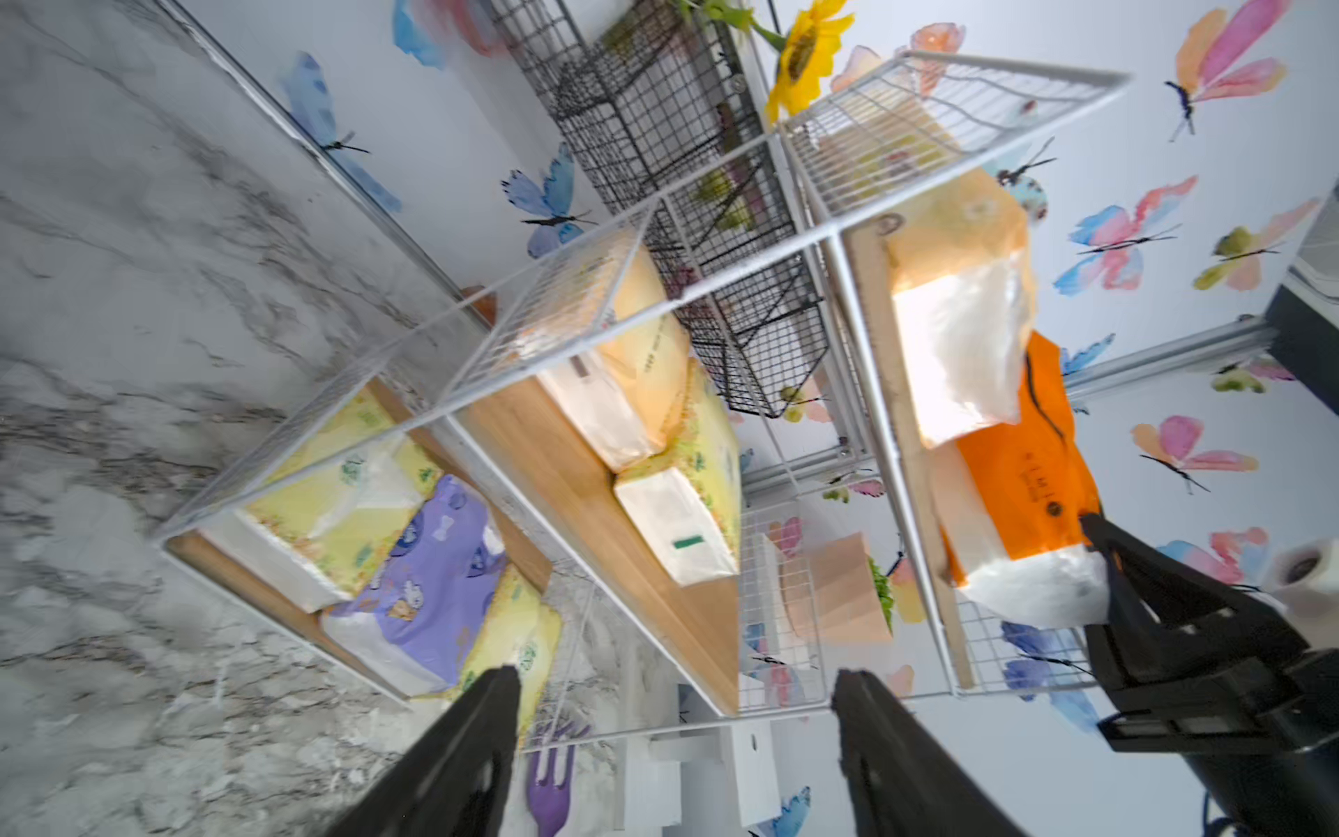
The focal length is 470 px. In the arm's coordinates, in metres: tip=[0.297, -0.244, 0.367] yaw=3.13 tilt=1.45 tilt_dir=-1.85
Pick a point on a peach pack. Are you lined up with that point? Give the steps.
Peach pack: at (957, 340)
Going straight down, the gripper lands: left of the picture
Error right in the picture: about 0.039 m
Error up in the picture: about 0.110 m
Picture right, in the arm's axes = (cos(yaw), sin(yaw)) = (cos(3.13), sin(3.13)) = (-1.000, 0.012)
Picture up, in the arm's axes = (-sin(yaw), cos(yaw)) = (-0.012, -1.000)
Move = error right * picture right + error up * picture up = 0.039 * (-1.000, 0.012) + 0.110 * (-0.012, -1.000) = (-0.040, -0.110) m
Target = tip + move = (0.297, -0.244) + (-0.040, -0.110) = (0.257, -0.354) m
Length of the move = sqrt((-0.040)^2 + (-0.110)^2) = 0.117 m
Lined up (within 0.02 m)? 0.117 >= 0.02, so no
